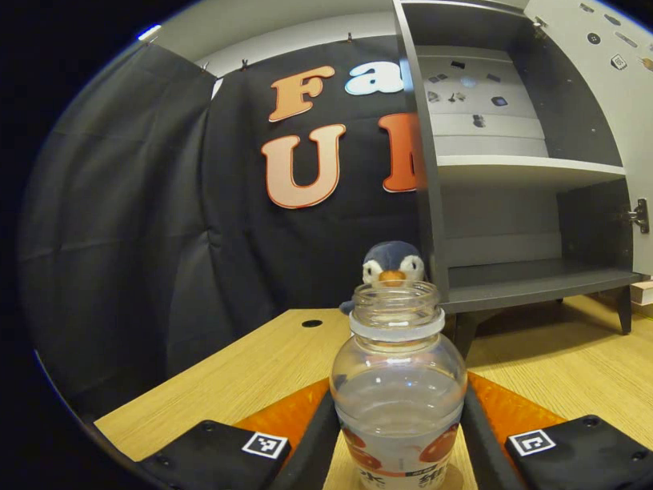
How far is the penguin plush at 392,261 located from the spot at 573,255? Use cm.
45.1

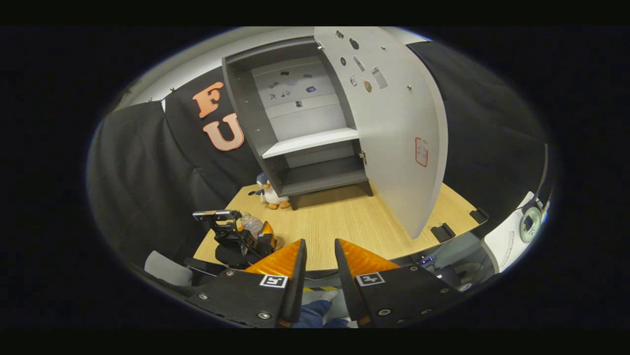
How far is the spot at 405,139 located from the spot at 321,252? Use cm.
44.2

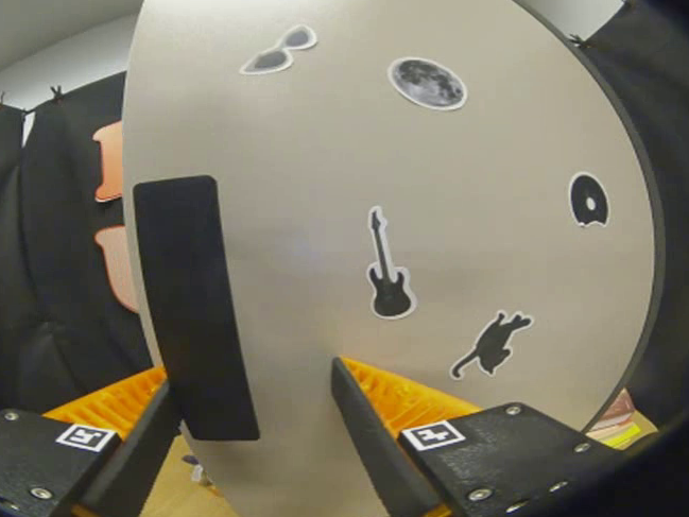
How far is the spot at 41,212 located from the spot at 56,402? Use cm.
66.8

